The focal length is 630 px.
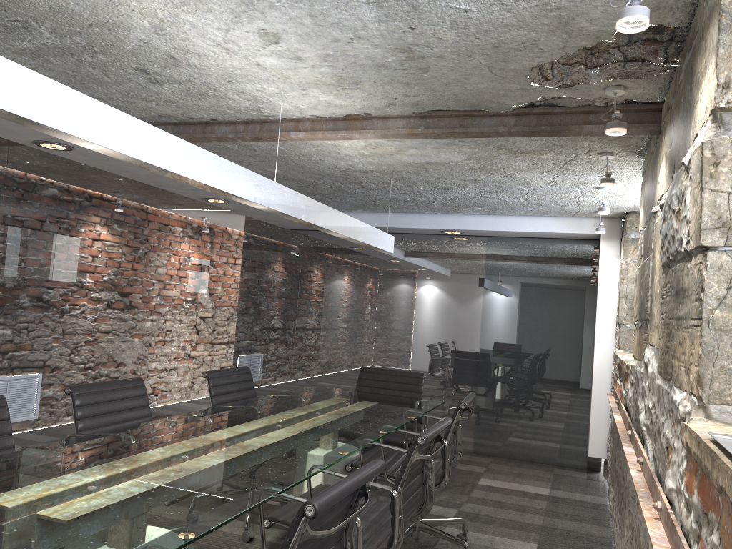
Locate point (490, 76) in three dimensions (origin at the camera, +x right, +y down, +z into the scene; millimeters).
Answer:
(463, -737, 2365)

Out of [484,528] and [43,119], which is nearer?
[43,119]

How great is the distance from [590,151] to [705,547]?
2490 mm

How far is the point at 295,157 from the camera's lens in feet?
12.9

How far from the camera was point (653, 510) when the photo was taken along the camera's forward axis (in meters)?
1.65

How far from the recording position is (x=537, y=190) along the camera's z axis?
4361 mm

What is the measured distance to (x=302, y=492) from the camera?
3.24 m

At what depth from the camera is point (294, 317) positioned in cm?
654

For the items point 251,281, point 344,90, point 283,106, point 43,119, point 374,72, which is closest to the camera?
point 43,119

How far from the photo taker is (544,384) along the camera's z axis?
5.66 m

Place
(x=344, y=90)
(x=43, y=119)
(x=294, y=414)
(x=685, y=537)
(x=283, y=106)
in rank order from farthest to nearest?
1. (x=294, y=414)
2. (x=283, y=106)
3. (x=344, y=90)
4. (x=43, y=119)
5. (x=685, y=537)

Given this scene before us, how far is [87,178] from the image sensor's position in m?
4.67

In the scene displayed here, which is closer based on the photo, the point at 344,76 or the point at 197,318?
the point at 344,76

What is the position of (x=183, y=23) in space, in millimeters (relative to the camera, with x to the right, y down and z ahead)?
(-605, -833, 2101)

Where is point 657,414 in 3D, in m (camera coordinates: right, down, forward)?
(0.91, 0.44, 1.98)

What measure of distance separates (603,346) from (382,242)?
2333mm

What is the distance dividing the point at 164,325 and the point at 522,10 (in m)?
4.55

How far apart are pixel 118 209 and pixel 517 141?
3.26 m

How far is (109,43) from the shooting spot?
7.64ft

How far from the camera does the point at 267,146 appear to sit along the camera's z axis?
12.1 ft

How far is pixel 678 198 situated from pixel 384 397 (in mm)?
2506

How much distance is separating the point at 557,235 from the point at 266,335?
3.09m

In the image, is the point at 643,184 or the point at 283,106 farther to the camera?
the point at 643,184
